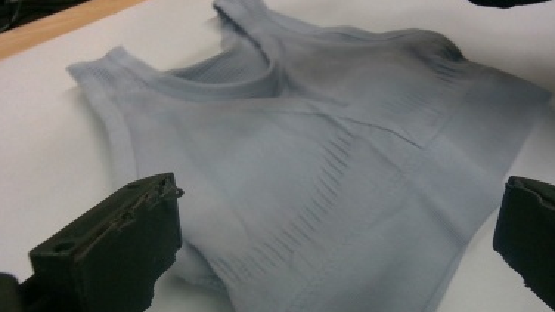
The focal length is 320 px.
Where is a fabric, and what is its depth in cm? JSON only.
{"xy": [335, 135], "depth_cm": 22.1}
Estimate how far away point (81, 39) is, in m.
0.324
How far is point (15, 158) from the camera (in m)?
0.229
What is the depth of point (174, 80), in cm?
23.9
